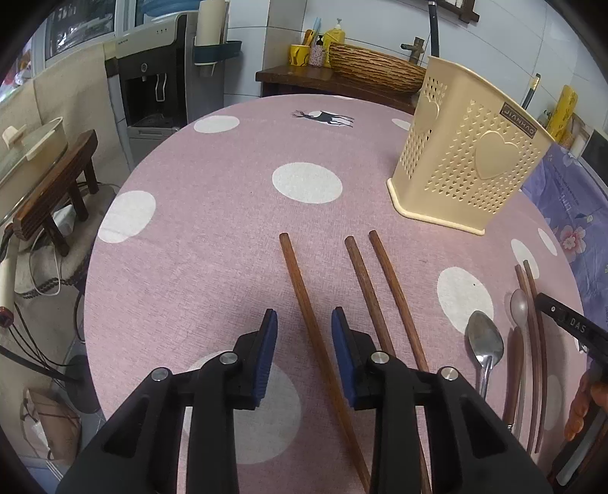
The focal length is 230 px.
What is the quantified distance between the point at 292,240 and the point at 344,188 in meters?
0.091

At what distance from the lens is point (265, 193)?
21.0 cm

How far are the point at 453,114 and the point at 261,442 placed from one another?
0.251 meters

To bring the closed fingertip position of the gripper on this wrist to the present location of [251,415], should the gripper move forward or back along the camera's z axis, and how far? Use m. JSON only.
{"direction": "back", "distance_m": 0.027}

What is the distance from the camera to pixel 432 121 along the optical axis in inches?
5.85

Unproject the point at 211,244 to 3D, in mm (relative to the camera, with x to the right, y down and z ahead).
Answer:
(-71, -8, 168)

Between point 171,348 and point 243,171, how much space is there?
182mm

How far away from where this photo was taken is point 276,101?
383mm

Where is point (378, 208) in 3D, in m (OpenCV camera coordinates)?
(0.073, -0.046, 0.219)

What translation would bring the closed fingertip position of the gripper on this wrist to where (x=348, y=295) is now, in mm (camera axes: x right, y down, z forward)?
(30, -7, 27)

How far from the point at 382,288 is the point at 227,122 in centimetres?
32.0

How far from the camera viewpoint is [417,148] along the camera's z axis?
0.588ft

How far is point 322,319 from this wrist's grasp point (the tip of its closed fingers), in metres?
0.020

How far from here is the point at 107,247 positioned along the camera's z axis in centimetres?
15.0

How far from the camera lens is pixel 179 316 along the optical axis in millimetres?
131

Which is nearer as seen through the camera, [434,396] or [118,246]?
[434,396]

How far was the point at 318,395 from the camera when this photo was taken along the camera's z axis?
11.6cm

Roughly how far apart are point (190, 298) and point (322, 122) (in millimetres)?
331

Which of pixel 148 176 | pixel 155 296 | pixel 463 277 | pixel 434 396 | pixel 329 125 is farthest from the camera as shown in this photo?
pixel 329 125

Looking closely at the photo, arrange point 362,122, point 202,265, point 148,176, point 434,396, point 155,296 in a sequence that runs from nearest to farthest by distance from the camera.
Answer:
1. point 434,396
2. point 155,296
3. point 202,265
4. point 148,176
5. point 362,122

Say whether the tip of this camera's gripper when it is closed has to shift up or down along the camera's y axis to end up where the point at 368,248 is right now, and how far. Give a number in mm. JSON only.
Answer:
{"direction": "up", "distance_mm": 40}

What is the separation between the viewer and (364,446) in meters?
0.098

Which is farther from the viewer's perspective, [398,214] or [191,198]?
[398,214]

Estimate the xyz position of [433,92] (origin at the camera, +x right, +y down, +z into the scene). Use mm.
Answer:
(109, -138, 139)

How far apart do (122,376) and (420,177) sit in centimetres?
27.7

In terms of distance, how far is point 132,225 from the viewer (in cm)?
16.8

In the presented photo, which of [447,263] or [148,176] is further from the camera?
[148,176]
